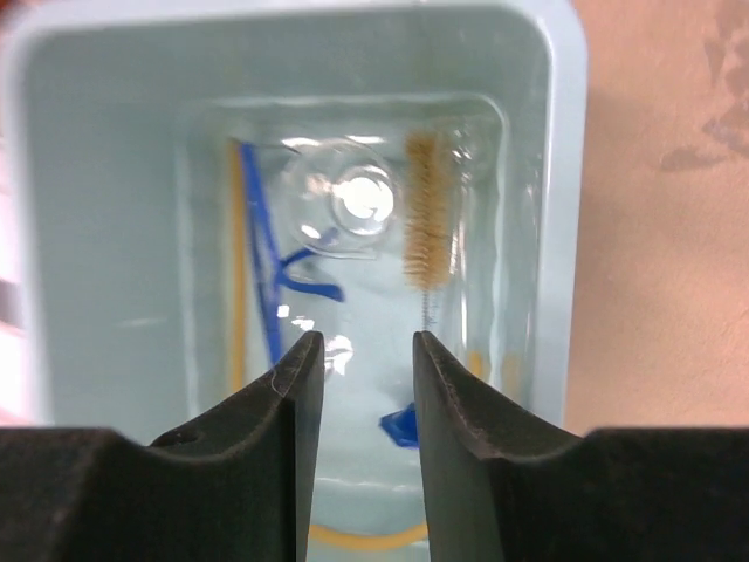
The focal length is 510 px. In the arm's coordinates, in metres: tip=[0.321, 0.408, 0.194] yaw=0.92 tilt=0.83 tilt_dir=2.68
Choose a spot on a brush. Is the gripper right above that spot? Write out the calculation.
Brush: pixel (428, 228)
Where the gripper would land: (423, 291)
Gap right in the image ≈ 0.006 m
Gap up in the image ≈ 0.036 m
Image right, in the arm's axes = (cos(yaw), sin(yaw)) = (cos(0.92), sin(0.92)) = (0.606, 0.796)
Image up, in the arm's axes = (-sin(yaw), cos(yaw)) = (-0.796, 0.606)
Move = gap right * image right + gap up * image up = 0.006 * (0.606, 0.796) + 0.036 * (-0.796, 0.606) = (-0.025, 0.027) m
Target = tip + move = (0.321, 0.408) + (-0.025, 0.027) = (0.296, 0.435) m
Distance to move = sqrt((-0.025)^2 + 0.027^2) = 0.037 m
Lined up (within 0.02 m)? 0.037 >= 0.02, so no
